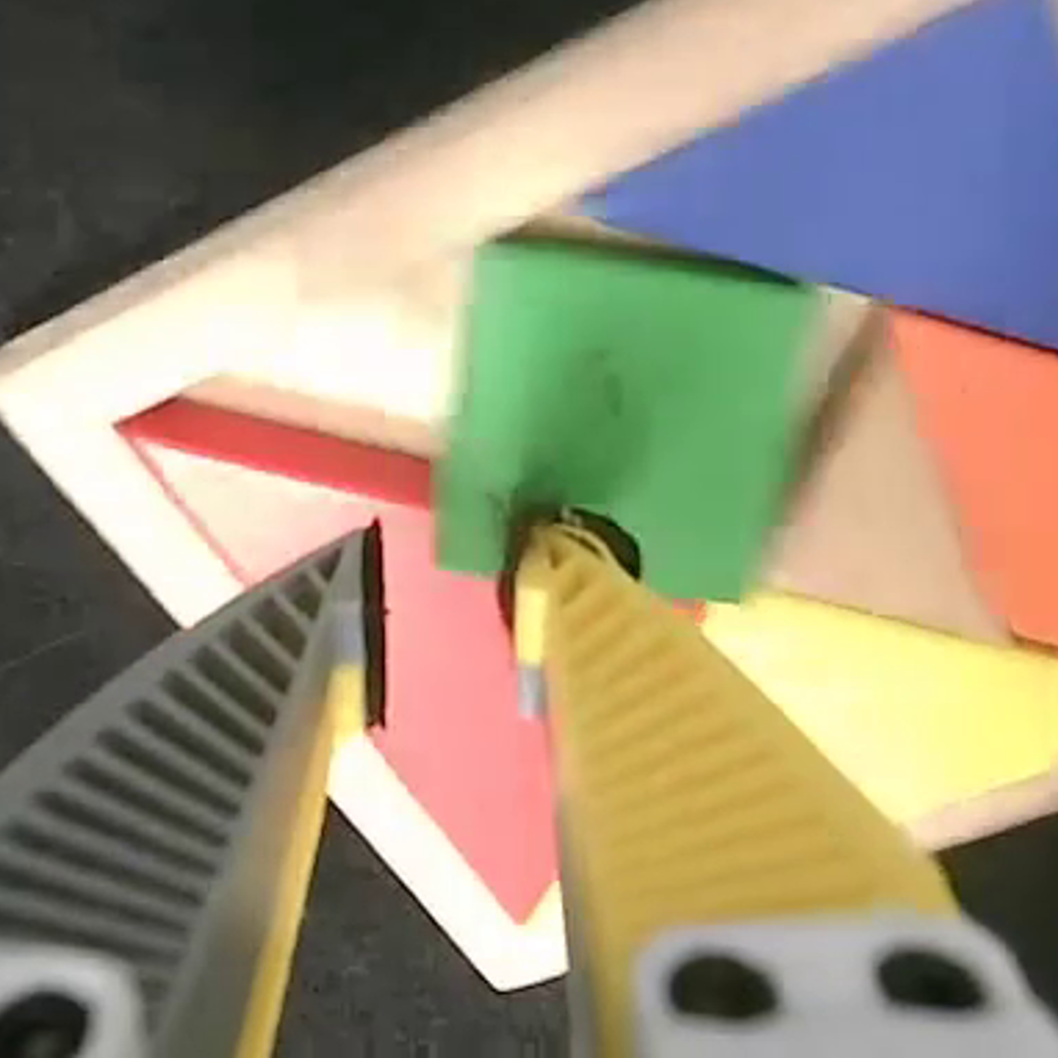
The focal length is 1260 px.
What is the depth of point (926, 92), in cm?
11.1
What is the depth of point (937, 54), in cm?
10.9
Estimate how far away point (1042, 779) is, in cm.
16.3
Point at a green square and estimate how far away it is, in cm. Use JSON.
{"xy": [630, 378], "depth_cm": 12.7}
